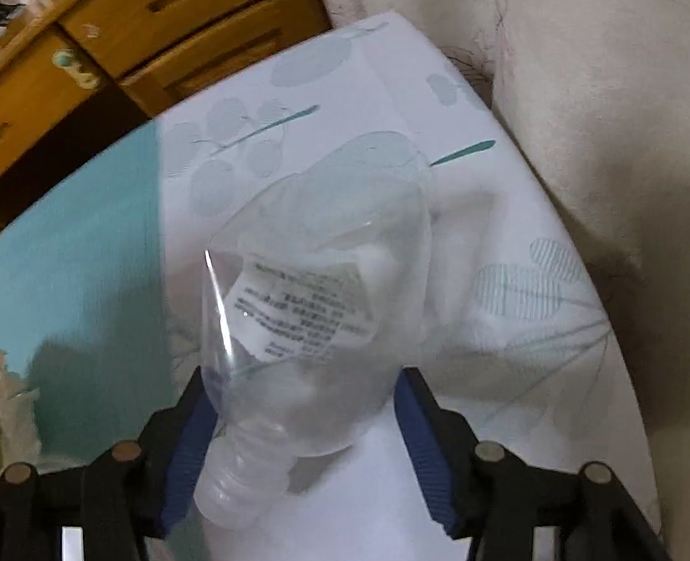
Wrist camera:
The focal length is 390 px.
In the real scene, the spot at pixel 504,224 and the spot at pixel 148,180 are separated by 20 cm, point to point.
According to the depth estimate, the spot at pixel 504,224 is 15 cm from the camera.
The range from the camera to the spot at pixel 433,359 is 14 cm.
